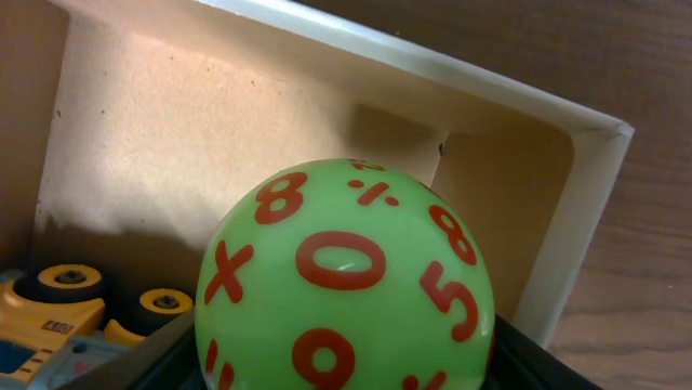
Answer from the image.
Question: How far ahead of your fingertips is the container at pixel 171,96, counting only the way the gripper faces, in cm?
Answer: 9.5 cm.

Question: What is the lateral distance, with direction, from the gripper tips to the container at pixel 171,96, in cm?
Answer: Left: 8.1 cm.

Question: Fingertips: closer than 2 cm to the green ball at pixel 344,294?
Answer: No.

